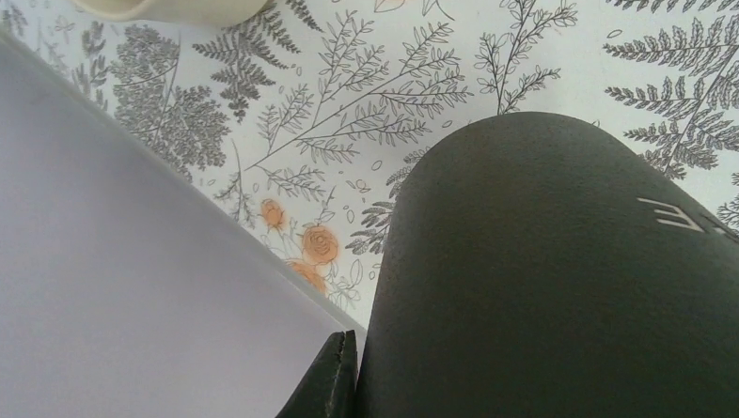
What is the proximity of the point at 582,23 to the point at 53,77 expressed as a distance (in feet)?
1.321

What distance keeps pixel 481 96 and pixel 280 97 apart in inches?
4.57

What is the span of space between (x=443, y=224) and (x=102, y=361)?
255 millimetres

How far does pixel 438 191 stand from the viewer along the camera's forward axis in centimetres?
9.6

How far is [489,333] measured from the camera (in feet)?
0.183

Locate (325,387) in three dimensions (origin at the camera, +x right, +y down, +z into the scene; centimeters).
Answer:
(-0.7, 2.9, 6.6)

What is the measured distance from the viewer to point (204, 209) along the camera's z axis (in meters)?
0.322

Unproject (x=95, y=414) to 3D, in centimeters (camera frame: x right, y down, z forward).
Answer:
(-15.3, 11.5, 22.5)

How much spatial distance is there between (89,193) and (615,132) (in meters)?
0.357

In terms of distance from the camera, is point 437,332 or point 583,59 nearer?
point 437,332

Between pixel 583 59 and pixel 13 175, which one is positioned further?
pixel 13 175

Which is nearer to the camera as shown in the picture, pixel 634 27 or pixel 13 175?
pixel 634 27

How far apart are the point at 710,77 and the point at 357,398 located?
0.184m

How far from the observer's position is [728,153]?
167mm

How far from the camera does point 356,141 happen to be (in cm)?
23.2

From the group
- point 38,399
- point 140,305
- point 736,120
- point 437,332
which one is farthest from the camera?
point 140,305

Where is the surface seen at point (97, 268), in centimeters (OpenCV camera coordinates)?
(-19.0, 4.1, 28.1)

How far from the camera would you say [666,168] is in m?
0.178

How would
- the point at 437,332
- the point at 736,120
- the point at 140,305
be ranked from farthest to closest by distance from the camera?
the point at 140,305, the point at 736,120, the point at 437,332

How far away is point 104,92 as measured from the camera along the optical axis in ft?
0.975

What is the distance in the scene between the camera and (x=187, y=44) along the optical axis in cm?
25.1

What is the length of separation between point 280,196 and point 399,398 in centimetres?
22.5

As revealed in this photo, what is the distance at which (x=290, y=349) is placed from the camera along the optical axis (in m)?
0.311
